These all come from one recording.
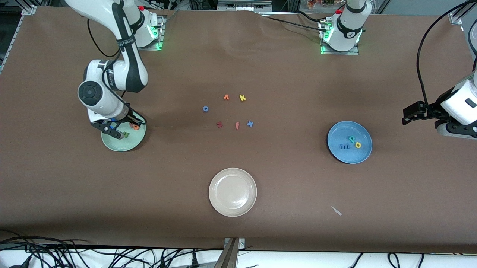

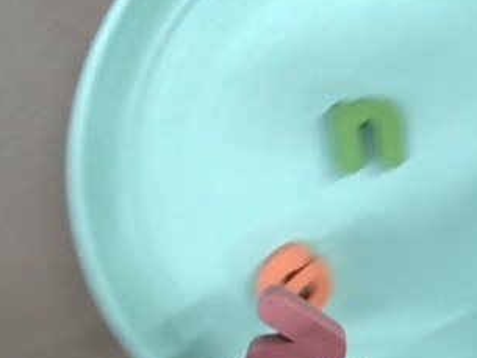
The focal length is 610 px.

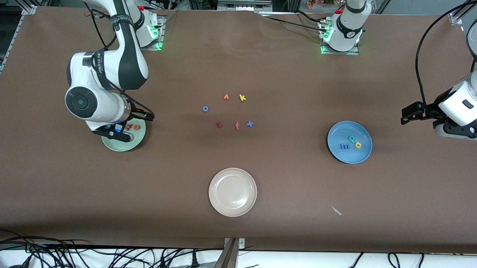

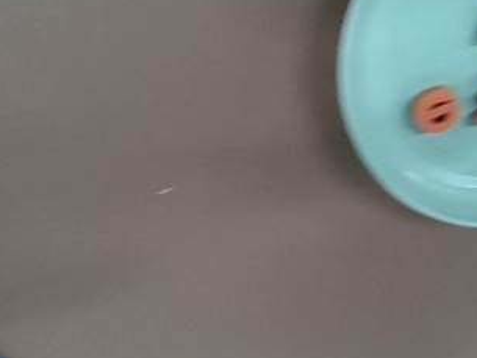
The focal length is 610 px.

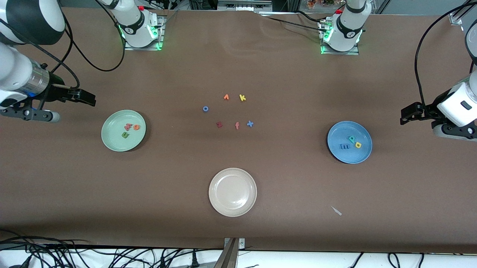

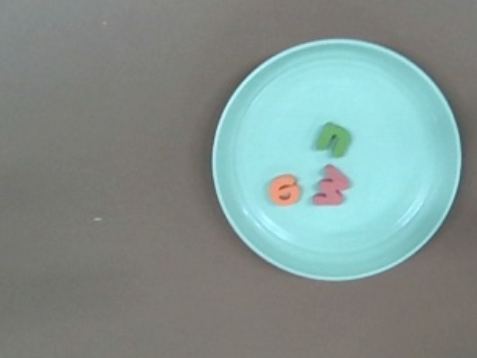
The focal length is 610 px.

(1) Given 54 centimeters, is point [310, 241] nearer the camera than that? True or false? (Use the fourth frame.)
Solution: True
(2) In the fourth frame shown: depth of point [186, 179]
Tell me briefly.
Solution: 35.8 centimeters or so.
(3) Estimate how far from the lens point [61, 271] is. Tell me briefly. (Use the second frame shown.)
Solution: 21.8 centimeters.
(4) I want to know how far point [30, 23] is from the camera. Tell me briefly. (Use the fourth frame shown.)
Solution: The depth is 32.2 centimeters.
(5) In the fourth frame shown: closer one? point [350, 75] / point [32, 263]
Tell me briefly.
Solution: Point [350, 75] is the nearer one.
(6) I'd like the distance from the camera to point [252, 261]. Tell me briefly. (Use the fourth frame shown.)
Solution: Point [252, 261] sits about 38.1 centimeters away.
